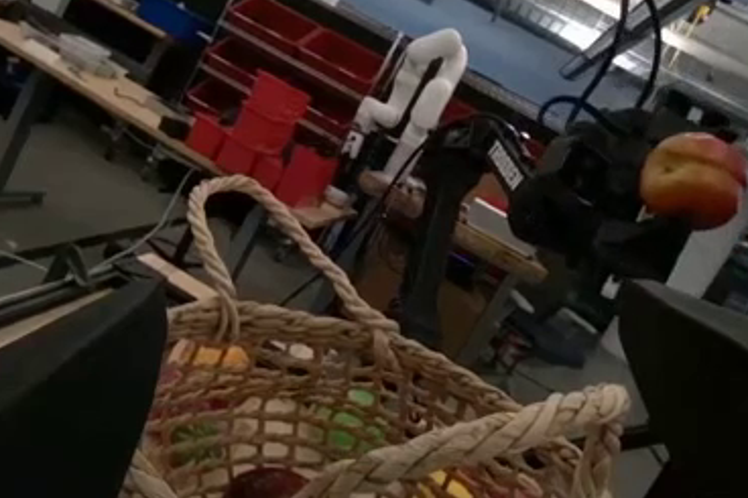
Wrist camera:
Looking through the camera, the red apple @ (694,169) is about 437 mm away.
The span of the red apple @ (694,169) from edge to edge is 67 mm.
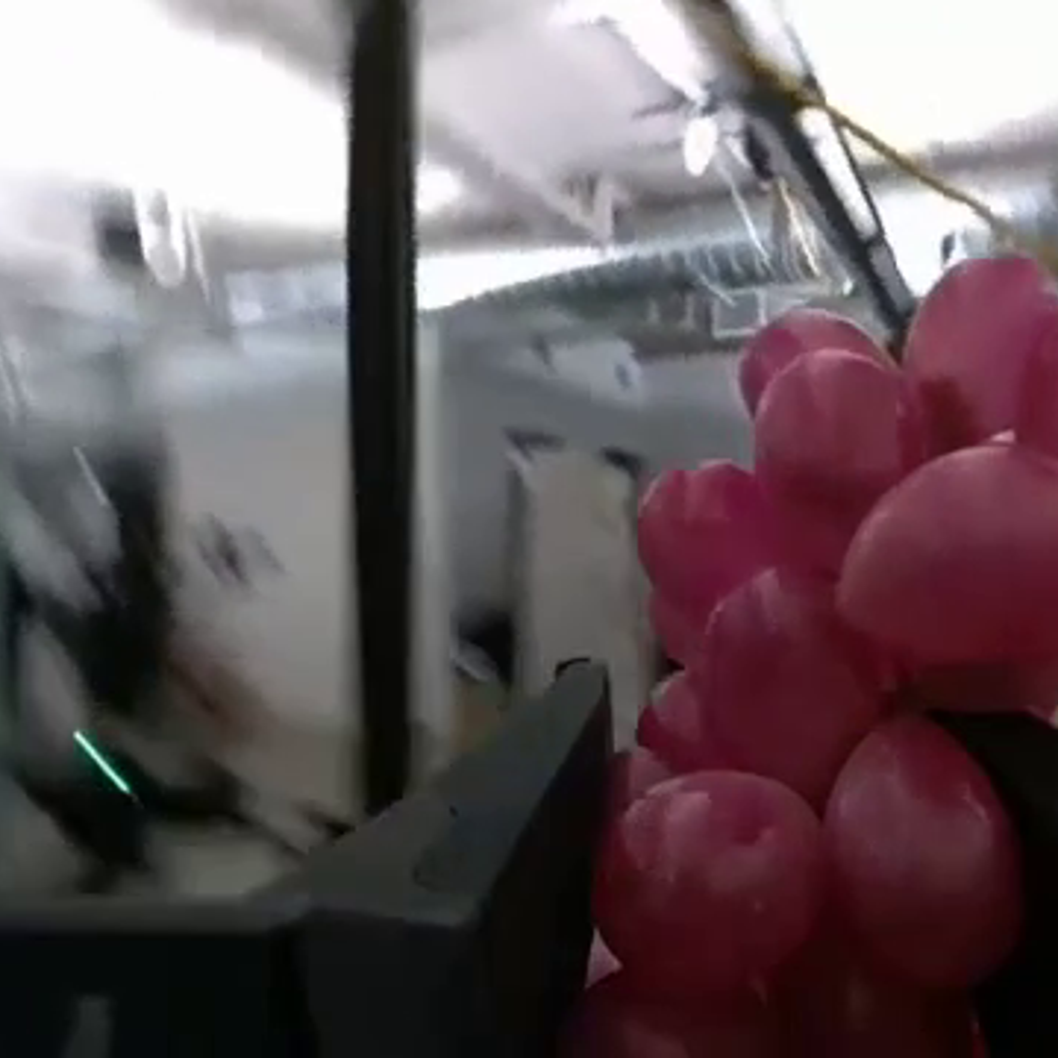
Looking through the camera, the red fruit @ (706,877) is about 73 mm away.
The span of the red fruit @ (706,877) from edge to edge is 18 mm.
